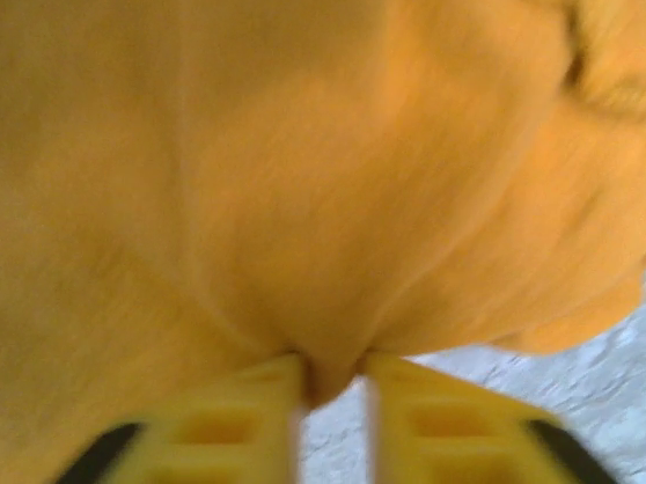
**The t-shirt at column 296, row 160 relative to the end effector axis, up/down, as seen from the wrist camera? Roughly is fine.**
up: 4cm

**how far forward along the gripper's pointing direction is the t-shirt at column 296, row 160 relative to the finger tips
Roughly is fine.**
1cm

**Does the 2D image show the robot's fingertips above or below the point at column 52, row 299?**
below

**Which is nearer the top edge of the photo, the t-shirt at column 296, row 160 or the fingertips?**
the t-shirt at column 296, row 160

